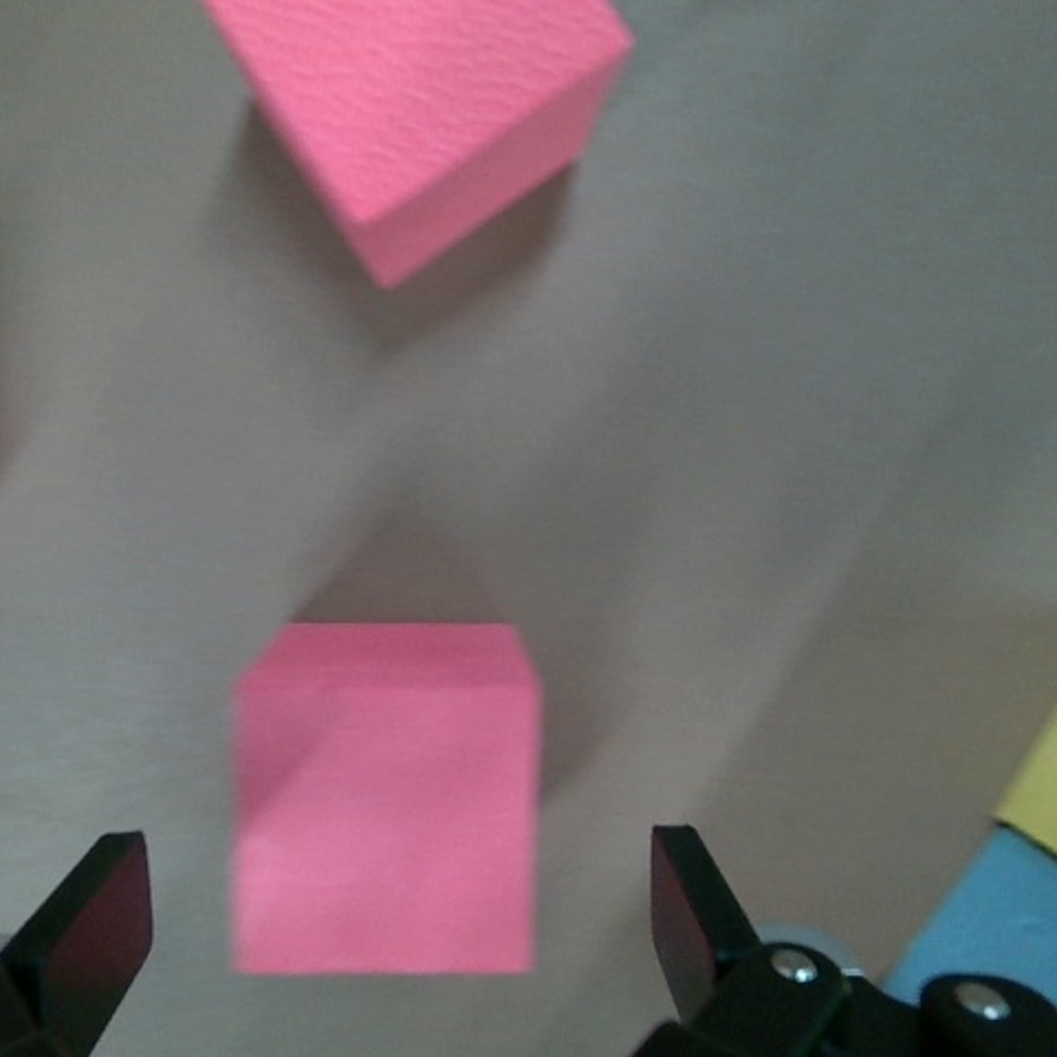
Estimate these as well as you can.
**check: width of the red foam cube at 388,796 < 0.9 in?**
no

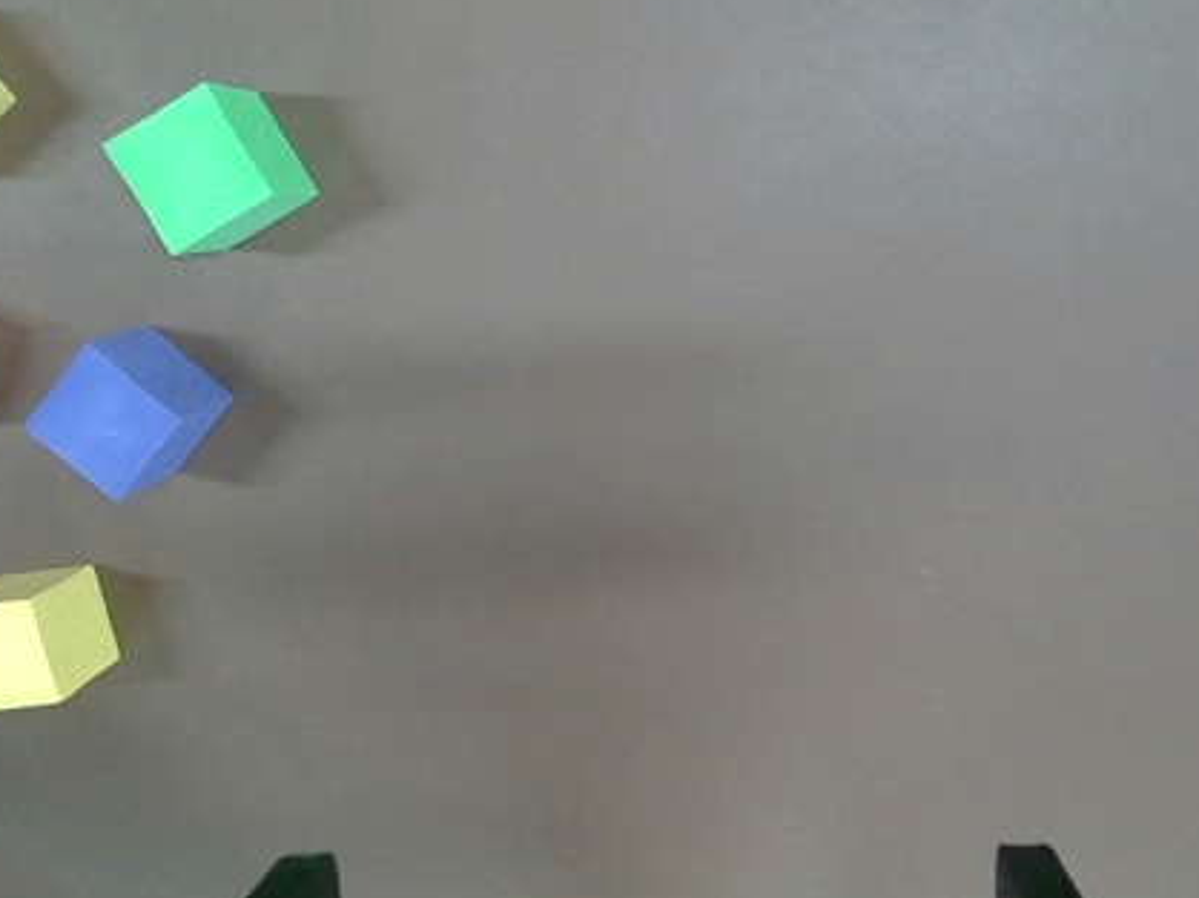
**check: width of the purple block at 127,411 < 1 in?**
no

